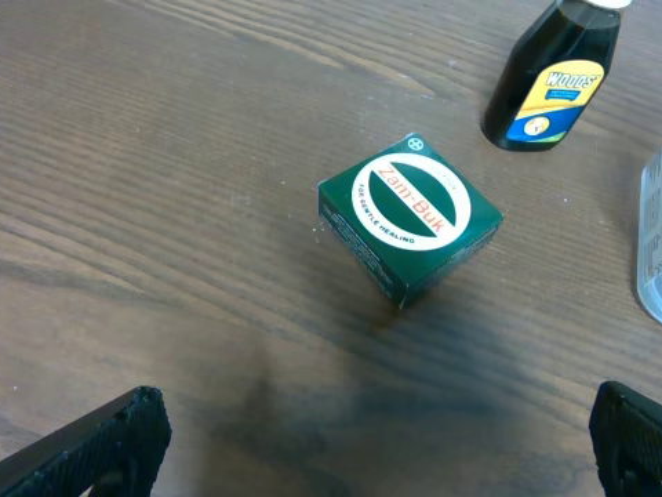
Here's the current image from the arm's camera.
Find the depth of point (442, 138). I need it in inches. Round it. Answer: 10 in
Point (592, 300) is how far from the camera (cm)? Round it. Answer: 21 cm
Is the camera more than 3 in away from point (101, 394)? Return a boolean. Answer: true
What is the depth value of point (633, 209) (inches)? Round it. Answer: 10 in
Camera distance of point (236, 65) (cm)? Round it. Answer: 29 cm
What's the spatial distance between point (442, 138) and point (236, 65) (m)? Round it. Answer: 0.14 m
